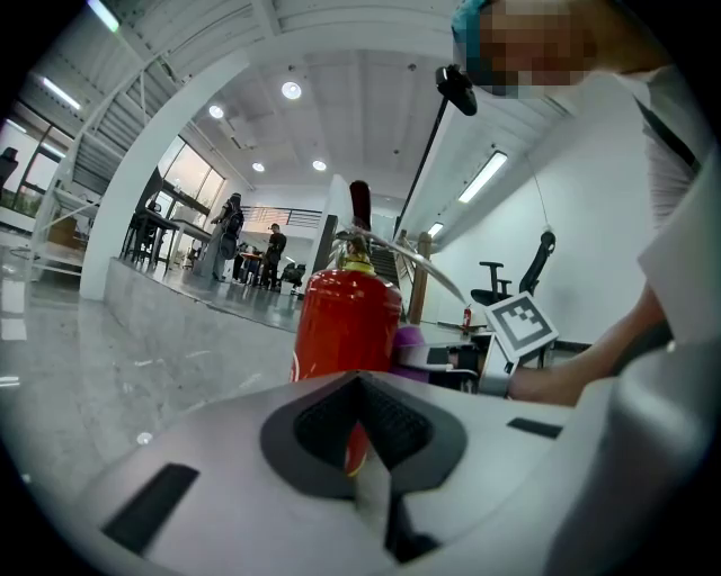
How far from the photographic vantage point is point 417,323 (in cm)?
207.6

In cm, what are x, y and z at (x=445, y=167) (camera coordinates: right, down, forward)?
(133.9, -186.3, 212.7)

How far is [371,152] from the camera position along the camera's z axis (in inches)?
195.87

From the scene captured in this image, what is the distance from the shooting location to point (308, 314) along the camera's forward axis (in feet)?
0.626

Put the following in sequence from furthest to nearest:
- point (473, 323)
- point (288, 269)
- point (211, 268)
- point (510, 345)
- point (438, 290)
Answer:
point (288, 269)
point (438, 290)
point (473, 323)
point (211, 268)
point (510, 345)

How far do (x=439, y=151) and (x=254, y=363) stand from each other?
2874 mm

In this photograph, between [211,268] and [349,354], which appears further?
[211,268]

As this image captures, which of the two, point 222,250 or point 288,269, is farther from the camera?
point 288,269

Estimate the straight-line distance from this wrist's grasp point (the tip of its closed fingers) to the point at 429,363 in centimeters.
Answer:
9.4

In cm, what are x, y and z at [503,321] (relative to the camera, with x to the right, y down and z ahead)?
(14.3, 3.3, 13.7)

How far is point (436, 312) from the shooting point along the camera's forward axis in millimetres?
4017

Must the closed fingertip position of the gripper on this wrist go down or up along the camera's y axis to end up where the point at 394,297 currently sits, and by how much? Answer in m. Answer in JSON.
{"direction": "up", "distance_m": 0.042}

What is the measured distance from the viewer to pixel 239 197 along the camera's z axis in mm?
2428

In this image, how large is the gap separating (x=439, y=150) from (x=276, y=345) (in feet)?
9.166

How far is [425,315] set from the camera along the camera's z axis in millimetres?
4462

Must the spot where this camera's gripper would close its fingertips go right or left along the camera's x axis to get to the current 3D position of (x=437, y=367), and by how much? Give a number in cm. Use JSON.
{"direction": "right", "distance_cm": 7.5}

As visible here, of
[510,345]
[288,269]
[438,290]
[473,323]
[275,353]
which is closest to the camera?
[510,345]

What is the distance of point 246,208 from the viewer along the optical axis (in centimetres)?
648.9

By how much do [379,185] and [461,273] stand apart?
5.176 meters

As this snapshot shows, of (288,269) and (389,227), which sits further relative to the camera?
(389,227)

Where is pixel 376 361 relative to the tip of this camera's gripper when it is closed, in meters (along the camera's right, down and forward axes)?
(0.012, 0.028, 0.068)

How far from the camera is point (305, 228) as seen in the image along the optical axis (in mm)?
6397

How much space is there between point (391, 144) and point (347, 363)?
6.528 metres

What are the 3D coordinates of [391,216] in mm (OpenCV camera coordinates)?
(1642, -3561, 8038)

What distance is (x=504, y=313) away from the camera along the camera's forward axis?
141 millimetres

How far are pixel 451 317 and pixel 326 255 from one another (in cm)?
290.8

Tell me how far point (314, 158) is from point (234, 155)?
3.333 metres
